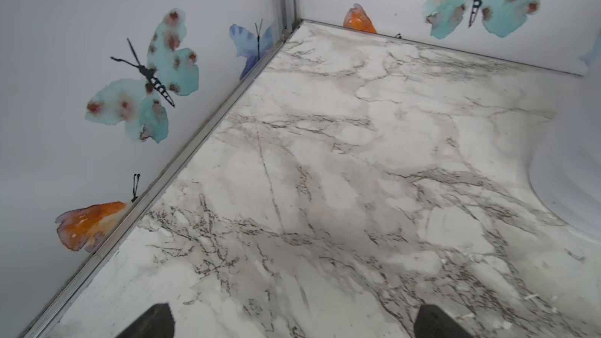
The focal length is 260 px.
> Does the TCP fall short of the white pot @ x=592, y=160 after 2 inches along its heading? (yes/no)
Yes
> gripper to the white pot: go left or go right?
Right
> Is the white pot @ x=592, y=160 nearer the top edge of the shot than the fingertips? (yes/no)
Yes
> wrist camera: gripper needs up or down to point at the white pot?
Up
